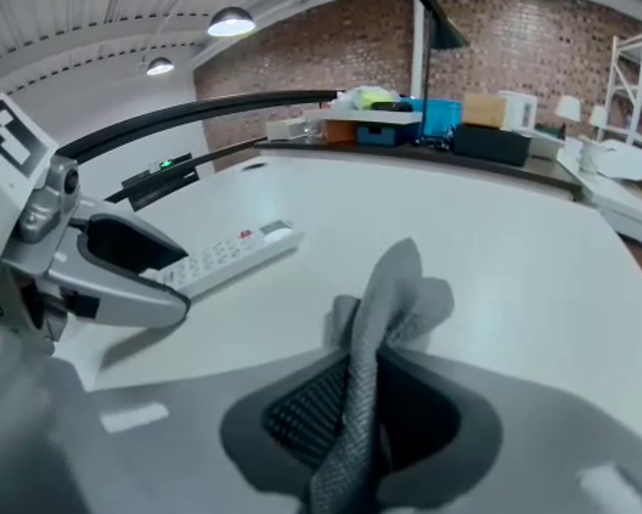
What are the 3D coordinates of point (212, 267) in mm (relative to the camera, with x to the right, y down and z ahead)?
(-85, 8, 167)

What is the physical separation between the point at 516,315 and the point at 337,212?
20.8 cm

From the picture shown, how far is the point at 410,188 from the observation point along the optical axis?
28.9cm

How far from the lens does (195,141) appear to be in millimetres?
4982

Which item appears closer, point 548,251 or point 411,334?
point 411,334

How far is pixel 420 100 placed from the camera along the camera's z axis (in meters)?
0.625

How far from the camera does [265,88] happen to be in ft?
10.188

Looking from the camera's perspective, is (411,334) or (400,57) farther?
(400,57)

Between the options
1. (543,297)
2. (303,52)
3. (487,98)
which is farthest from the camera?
(303,52)

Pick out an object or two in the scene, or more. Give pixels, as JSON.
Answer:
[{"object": "cloth", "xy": [383, 302]}]

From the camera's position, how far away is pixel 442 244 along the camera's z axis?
0.585ft

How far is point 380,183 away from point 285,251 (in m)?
0.197

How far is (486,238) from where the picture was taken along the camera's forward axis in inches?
6.77

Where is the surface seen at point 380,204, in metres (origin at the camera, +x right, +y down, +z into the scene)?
(0.074, -0.067, 0.257)

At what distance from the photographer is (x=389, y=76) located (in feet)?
6.395

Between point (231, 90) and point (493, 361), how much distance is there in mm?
5259

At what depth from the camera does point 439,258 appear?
0.164 metres

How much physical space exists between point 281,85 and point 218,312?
3.931m
